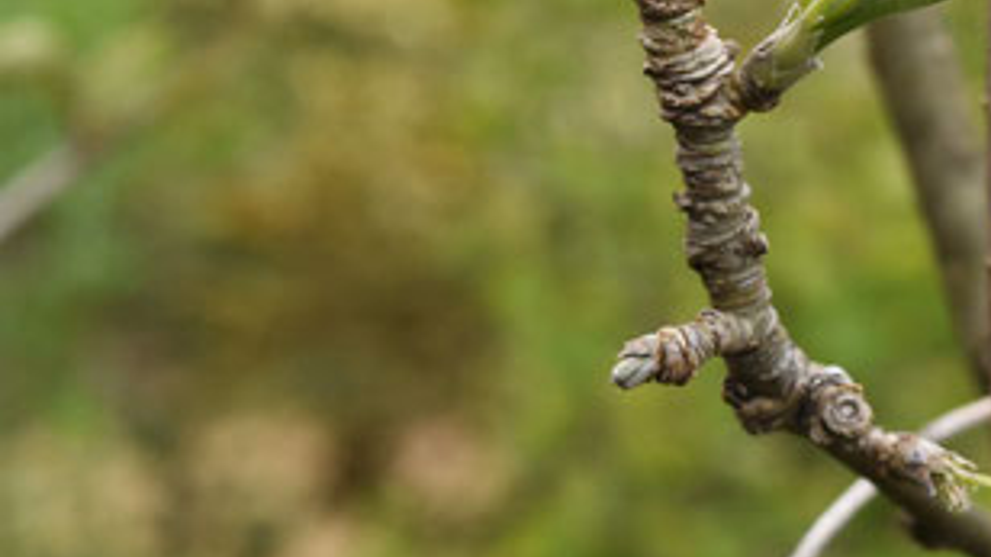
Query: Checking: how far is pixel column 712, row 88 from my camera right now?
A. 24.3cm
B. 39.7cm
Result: B
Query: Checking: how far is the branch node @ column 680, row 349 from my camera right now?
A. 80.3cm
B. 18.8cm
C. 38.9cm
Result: C
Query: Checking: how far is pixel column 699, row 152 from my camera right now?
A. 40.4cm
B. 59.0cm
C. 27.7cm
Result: A
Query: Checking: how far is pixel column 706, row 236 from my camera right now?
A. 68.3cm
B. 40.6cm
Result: B
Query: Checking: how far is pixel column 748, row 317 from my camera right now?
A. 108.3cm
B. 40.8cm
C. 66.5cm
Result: B
